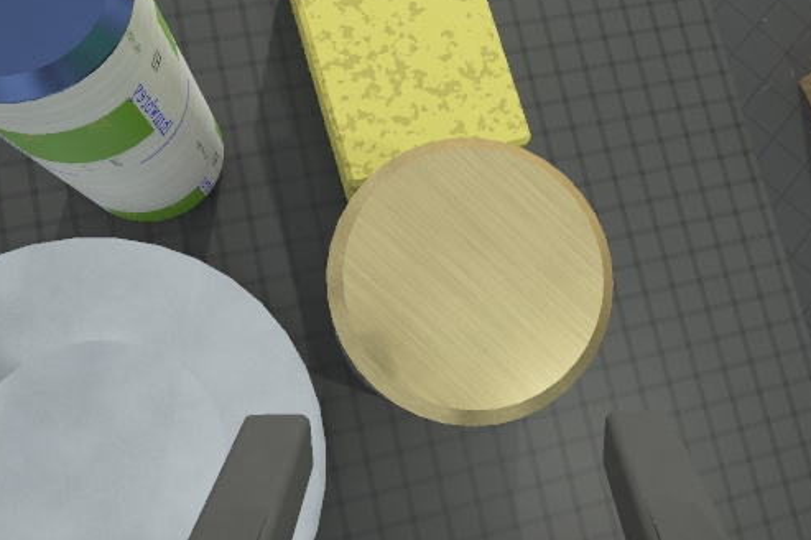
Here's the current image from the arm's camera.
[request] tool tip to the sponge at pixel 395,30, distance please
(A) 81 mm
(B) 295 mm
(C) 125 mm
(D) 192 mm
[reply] D
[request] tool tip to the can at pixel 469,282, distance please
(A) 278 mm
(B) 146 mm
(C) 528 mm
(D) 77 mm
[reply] D
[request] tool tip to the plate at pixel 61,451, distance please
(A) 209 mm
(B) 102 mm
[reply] A
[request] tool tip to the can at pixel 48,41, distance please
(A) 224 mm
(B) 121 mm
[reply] B
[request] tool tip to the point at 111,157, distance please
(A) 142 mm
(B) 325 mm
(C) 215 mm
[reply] A
